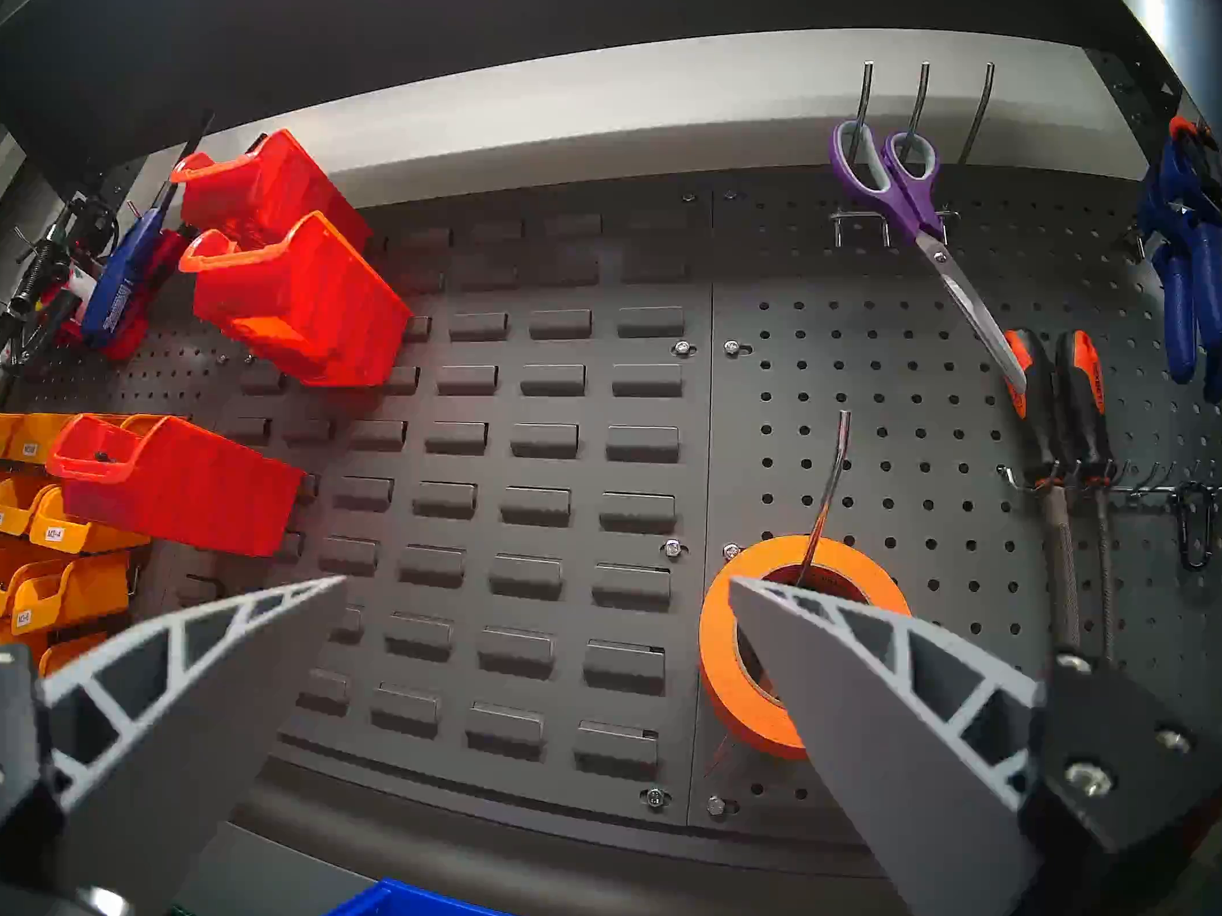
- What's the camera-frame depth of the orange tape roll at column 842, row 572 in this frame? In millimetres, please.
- About 296 millimetres.
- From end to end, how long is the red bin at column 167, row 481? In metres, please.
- About 0.177 metres.
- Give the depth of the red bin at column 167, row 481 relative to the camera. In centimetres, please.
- About 33.7 centimetres.
